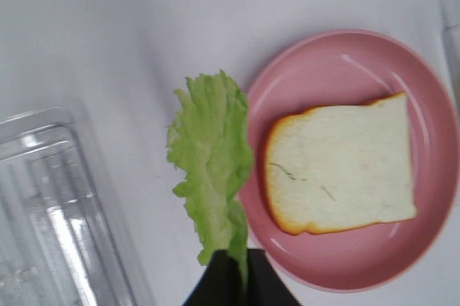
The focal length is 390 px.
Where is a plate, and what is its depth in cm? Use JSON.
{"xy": [348, 67], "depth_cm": 33.0}
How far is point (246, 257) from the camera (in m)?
0.110
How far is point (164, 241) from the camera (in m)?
0.302
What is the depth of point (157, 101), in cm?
29.6
